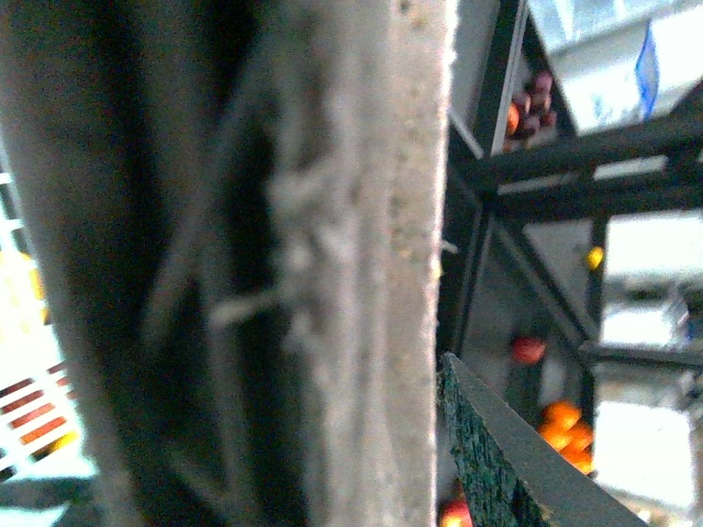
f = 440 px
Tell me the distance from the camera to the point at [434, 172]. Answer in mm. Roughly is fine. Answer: 85 millimetres
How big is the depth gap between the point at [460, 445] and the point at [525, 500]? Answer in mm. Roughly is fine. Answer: 24 millimetres
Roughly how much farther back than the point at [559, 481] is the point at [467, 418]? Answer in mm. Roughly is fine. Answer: 20 millimetres
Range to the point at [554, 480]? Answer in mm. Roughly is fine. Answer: 64 millimetres
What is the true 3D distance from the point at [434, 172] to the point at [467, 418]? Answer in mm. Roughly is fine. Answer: 48 millimetres
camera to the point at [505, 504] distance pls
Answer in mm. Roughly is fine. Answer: 69 millimetres
